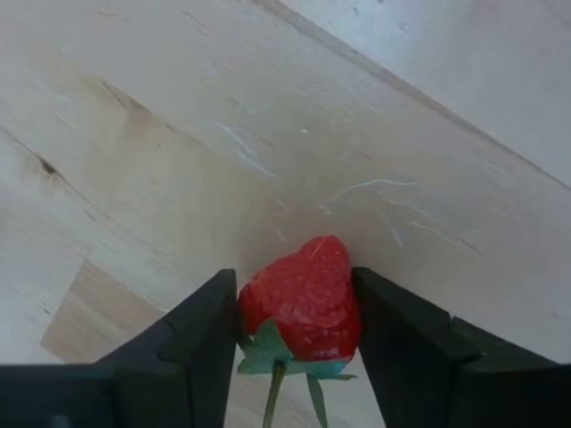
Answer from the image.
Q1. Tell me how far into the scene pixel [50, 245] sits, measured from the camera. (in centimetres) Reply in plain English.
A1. Close to 12.0 cm.

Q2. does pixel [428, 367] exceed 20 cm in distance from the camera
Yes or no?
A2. No.

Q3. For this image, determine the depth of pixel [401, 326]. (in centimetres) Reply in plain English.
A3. I'd estimate 7.5 cm.

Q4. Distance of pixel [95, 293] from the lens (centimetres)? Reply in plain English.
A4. It's roughly 12.1 cm from the lens.

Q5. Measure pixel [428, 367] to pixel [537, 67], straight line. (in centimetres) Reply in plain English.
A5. Straight line: 7.9 cm.

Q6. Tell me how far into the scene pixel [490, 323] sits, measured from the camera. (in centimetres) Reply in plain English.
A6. Maybe 11.0 cm.

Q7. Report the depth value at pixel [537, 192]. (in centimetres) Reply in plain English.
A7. Roughly 10.3 cm from the viewpoint.

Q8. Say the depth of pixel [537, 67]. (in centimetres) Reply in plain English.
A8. Roughly 9.9 cm.

